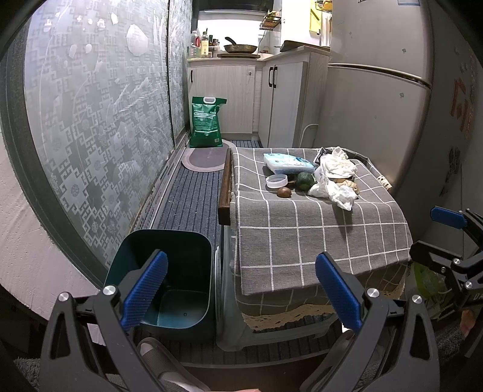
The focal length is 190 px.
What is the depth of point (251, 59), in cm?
112.4
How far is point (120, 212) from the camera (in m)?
0.510
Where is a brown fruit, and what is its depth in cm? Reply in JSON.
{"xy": [284, 192], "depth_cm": 24.2}
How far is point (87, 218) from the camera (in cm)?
33.9
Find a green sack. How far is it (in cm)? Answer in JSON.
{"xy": [207, 120], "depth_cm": 132.9}
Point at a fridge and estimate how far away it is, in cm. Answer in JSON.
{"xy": [377, 99], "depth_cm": 27.6}
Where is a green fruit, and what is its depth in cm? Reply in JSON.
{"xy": [305, 180], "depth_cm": 25.2}
